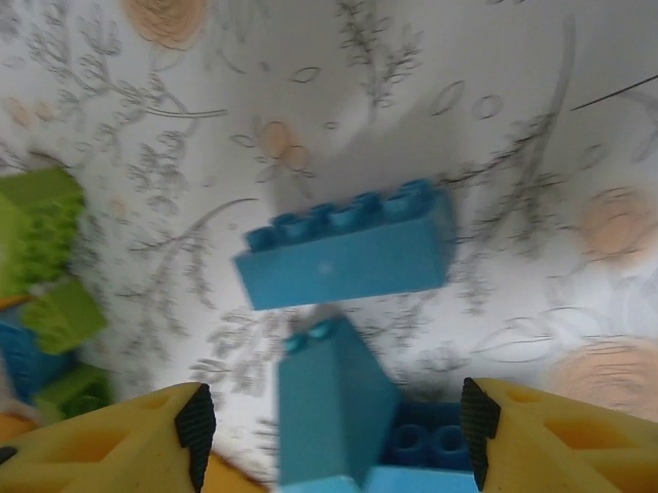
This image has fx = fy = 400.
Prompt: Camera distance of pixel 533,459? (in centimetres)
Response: 6.3 centimetres

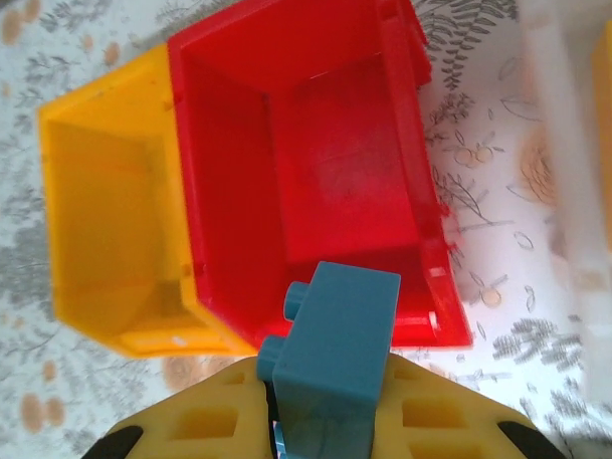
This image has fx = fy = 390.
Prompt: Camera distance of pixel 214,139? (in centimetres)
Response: 21.2 centimetres

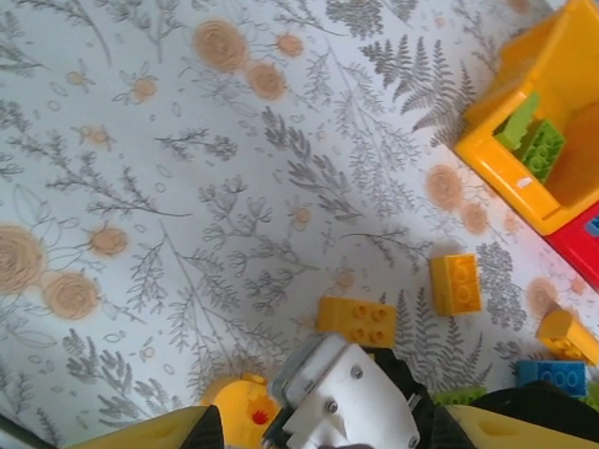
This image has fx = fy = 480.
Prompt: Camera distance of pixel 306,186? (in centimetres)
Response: 36.5 centimetres

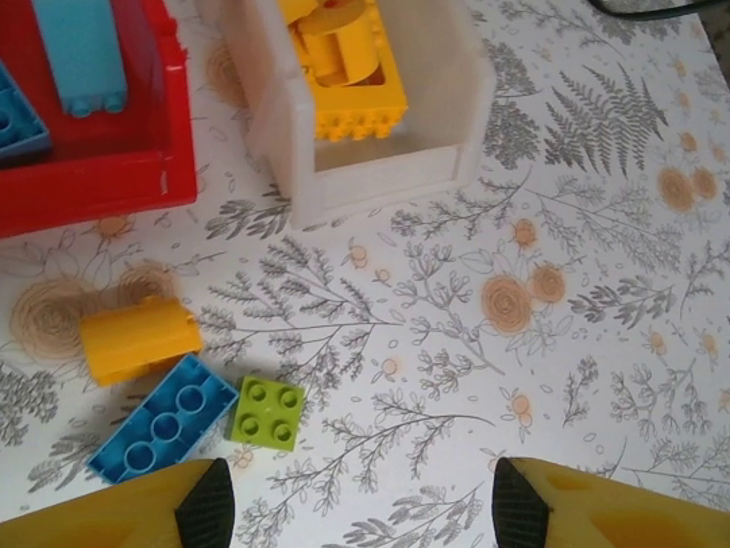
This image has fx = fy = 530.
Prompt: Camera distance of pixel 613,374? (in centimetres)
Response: 37.0 centimetres

